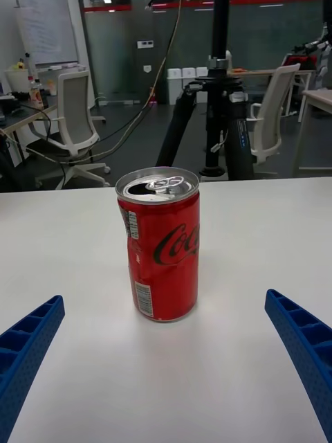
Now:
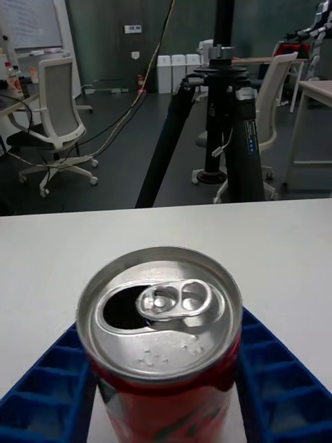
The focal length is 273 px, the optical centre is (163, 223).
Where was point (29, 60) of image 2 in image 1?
[48, 74]
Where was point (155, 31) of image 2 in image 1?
[167, 46]
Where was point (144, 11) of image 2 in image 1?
[156, 27]
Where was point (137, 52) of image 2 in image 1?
[149, 66]
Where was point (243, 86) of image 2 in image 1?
[235, 91]
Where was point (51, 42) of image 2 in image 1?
[68, 58]
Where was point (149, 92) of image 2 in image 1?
[160, 103]
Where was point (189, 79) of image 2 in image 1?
[190, 86]
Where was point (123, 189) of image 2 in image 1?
hidden
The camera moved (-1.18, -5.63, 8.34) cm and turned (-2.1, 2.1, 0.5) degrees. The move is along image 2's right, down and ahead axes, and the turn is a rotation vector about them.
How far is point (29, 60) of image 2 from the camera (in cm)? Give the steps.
Same point in image 1: (48, 74)
Lens distortion: small
Without the rotation = (48, 74) rotated by (2.1, -2.1, -0.5) degrees = (32, 59)
Parallax in x = 32 − 29 = 3 px, too small to triangulate
Estimated depth ≈ 283.1 cm
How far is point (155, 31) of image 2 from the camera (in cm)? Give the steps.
Same point in image 1: (167, 46)
Lens distortion: too large to triangulate
Estimated depth ≈ 541.5 cm
